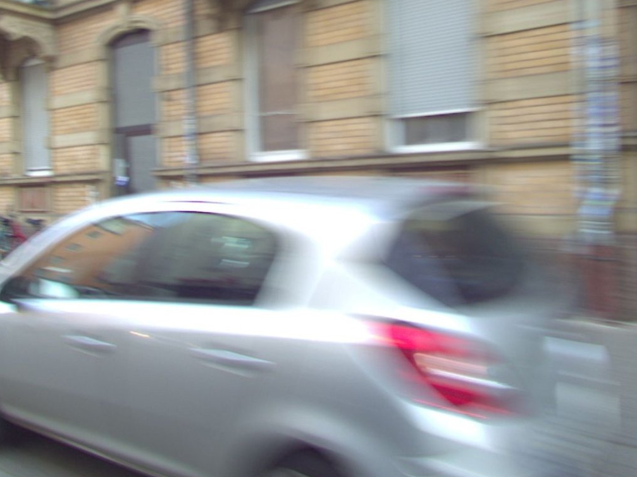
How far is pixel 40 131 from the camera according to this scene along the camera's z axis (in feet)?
37.3

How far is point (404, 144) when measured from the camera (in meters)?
7.38

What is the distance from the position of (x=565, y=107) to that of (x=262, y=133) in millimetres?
3982

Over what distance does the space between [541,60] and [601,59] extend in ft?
1.77

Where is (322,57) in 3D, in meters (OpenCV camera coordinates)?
(0.05, -2.15, 7.59)

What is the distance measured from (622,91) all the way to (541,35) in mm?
922

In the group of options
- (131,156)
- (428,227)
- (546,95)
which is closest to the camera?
(428,227)

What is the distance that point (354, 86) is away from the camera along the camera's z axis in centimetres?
742

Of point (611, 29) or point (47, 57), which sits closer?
point (611, 29)

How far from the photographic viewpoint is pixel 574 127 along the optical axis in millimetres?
6137

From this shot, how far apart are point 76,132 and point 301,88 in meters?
4.50

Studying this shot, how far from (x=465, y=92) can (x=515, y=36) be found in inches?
29.5

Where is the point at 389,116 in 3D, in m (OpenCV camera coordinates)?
(0.82, -1.38, 7.30)

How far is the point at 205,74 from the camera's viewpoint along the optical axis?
28.5 ft

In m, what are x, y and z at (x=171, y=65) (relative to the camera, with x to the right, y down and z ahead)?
(-2.20, -2.50, 9.08)

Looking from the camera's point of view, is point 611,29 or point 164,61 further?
point 164,61

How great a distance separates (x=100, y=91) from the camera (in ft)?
32.7

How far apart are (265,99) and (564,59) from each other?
3916mm

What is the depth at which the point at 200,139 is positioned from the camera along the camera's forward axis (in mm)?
8856

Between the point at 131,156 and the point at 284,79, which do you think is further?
the point at 131,156

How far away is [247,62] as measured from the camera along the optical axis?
848 cm

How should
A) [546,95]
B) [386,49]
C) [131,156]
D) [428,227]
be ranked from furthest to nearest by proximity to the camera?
[131,156] → [386,49] → [546,95] → [428,227]

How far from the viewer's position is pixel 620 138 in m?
5.87
